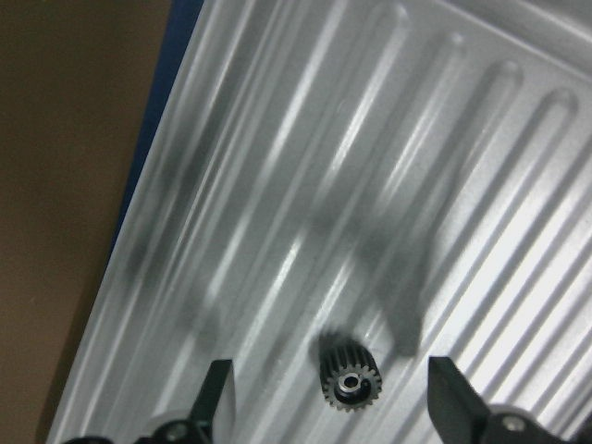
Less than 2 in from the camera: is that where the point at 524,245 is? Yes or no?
No.

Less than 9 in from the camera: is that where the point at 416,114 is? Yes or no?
Yes.

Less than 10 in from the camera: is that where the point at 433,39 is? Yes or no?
Yes.

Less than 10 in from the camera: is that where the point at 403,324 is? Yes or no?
Yes.

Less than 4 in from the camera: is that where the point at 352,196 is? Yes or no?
No.

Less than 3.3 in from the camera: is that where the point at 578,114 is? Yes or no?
No.

